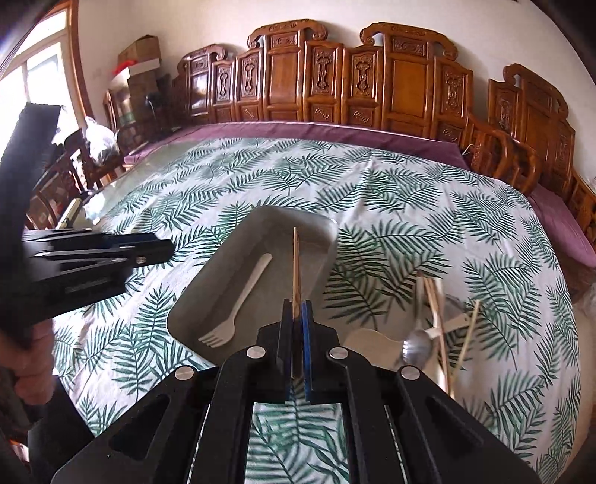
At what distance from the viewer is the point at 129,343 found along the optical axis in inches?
8.84

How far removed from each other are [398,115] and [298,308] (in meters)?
1.205

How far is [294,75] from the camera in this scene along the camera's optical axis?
1.023 m

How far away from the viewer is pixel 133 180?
585 millimetres

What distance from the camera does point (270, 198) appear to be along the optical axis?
410 millimetres

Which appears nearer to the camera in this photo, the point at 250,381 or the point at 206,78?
the point at 250,381

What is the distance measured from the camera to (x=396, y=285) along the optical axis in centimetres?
26.4

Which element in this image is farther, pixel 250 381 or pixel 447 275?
pixel 447 275

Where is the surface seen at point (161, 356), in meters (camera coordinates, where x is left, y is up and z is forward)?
(0.159, -0.124, 0.216)

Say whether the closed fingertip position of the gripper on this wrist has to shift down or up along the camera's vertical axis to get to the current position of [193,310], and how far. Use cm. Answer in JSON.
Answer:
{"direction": "down", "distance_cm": 2.7}

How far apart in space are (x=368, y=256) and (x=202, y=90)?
1.727 m

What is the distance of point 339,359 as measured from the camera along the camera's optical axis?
0.076m

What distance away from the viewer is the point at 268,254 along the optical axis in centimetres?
30.7

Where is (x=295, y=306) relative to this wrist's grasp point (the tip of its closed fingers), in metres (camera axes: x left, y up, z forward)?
(0.001, 0.006, -0.007)

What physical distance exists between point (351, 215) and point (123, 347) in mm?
395

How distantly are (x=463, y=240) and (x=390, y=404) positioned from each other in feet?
1.149

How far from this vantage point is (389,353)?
0.643 feet

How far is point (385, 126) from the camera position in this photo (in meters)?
1.000

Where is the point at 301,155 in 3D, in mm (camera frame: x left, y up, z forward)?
(-11, 237, 536)

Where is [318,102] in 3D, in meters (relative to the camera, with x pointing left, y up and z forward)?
(-0.121, 0.818, 1.068)

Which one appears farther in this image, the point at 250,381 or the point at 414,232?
the point at 414,232

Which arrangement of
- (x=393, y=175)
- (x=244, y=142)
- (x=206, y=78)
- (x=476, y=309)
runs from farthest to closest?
(x=206, y=78) → (x=244, y=142) → (x=393, y=175) → (x=476, y=309)

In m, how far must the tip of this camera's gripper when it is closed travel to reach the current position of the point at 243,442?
0.087

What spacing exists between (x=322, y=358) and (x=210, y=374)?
0.043m

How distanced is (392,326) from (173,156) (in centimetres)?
80.6

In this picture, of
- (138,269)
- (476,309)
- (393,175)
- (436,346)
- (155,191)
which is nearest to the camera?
(436,346)

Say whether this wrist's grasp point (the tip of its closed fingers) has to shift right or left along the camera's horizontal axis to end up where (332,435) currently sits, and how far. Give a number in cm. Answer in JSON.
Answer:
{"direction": "right", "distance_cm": 3.1}
